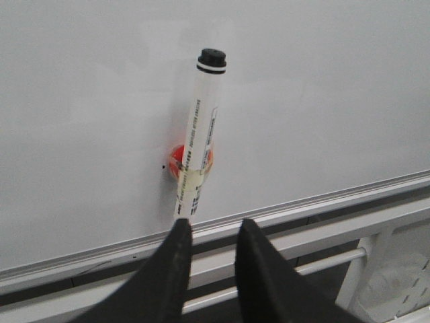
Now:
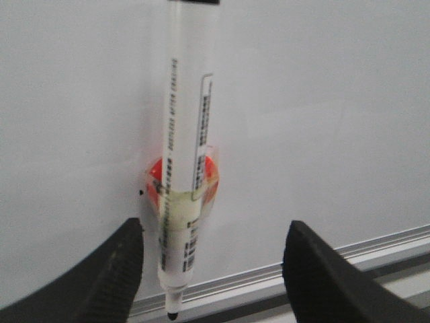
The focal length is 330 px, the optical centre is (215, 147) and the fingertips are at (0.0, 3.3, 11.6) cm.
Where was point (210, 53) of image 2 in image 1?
[217, 95]
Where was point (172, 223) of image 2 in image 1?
[187, 187]
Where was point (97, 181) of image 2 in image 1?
[139, 160]
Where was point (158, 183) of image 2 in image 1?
[179, 163]
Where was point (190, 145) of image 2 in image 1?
[202, 145]
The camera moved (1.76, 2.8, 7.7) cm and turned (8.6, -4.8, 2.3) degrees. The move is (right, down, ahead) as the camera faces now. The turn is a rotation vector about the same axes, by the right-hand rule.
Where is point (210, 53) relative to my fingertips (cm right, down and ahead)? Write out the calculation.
Same point in image 1: (217, 95)
Lens distortion: small
With the camera's turn undone = (217, 95) rotated by (-8.6, 4.8, -2.3) degrees = (243, 144)
Disparity in y = 144 − 53 = 91 px
Pixels from centre = 144 − 147 = -3 px
Depth = (focal length × move down − pixels from centre × move ahead) / disparity = (330 × 2.8 − (-3) × 7.7) / 91 = (924 − (-23.1)) / 91 = 947.1 / 91 = 10.4 cm
Right of the camera = (x − centre x) × depth / focal length = (210 − 215) × 10.4 / 330 = -0.2 cm
Down from the camera = (y − centre y) × depth / focal length = (53 − 147) × 10.4 / 330 = -3.0 cm
From the fingertips = (right, down, depth) − fingertips = (-0.2, -3.0, 10.4) − (0.0, 3.3, 11.6) = (-0.2, -6.3, -1.2) cm
Is that point where the fingertips would close? no
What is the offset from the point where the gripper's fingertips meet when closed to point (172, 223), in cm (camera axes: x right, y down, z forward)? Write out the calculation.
Same point in image 1: (187, 187)
Lens distortion: small
With the camera's turn undone = (187, 187) rotated by (-8.6, 4.8, -2.3) degrees = (217, 239)
Disparity in x = 217 − 172 = 45 px
Pixels from centre = 217 − 215 = 2 px
Depth = (focal length × move right − pixels from centre × move ahead) / disparity = (330 × 1.76 − 2 × 7.7) / 45 = (580.8 − 15.4) / 45 = 565.4 / 45 = 12.6 cm
Right of the camera = (x − centre x) × depth / focal length = (172 − 215) × 12.6 / 330 = -1.6 cm
Down from the camera = (y − centre y) × depth / focal length = (223 − 147) × 12.6 / 330 = 2.9 cm
From the fingertips = (right, down, depth) − fingertips = (-1.6, 2.9, 12.6) − (0.0, 3.3, 11.6) = (-1.6, -0.4, 1.0) cm
Is that point where the fingertips would close? maybe
